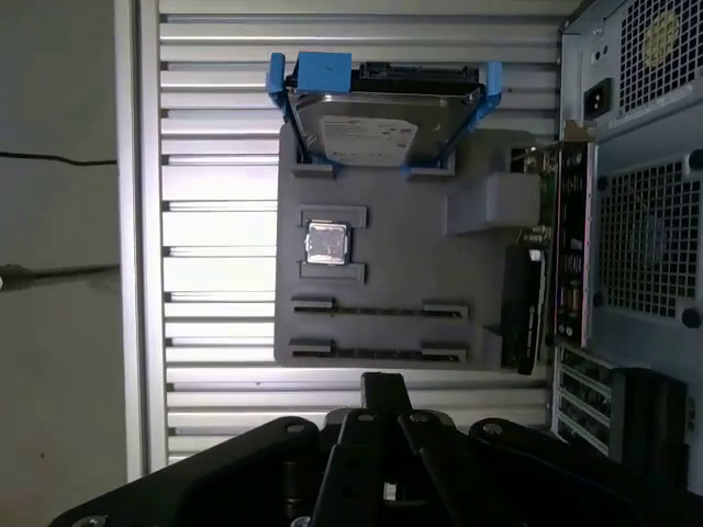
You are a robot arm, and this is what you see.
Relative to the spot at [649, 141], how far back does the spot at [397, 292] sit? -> 11.0 centimeters
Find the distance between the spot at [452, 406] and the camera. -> 38.0 centimeters
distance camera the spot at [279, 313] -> 36.8 centimeters
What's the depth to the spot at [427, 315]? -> 36.5 centimeters
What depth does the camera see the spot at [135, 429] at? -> 37.6 centimeters
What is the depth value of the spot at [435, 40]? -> 36.7 centimeters
